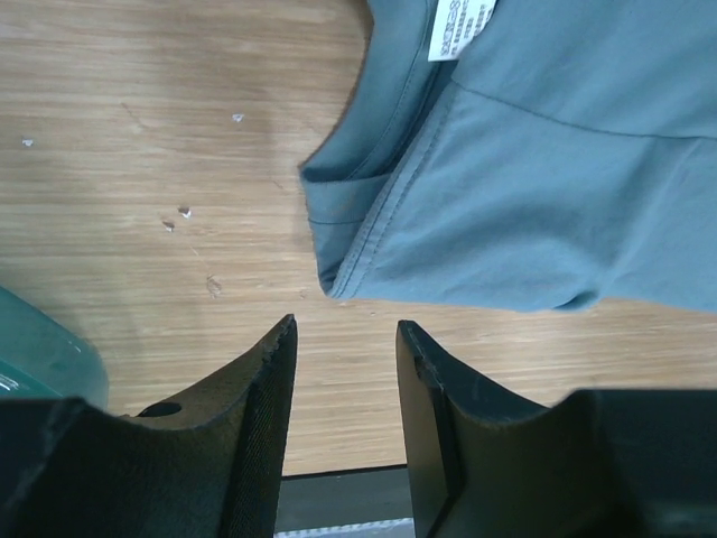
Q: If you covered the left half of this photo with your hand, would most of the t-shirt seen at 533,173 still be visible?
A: yes
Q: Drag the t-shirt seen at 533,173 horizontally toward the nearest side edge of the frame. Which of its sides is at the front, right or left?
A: right
